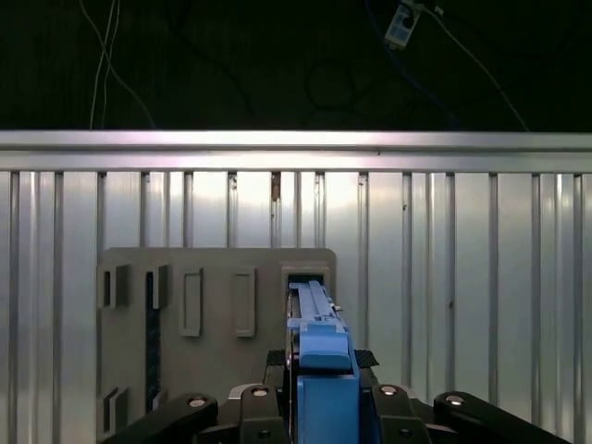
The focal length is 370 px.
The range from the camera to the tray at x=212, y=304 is 32.3 centimetres.
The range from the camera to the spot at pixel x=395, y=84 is 116.0 centimetres.
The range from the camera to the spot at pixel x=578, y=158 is 33.4 centimetres.
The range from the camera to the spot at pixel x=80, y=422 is 33.1 centimetres.
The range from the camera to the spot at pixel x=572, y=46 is 116.6 centimetres.
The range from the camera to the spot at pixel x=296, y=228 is 33.5 centimetres.
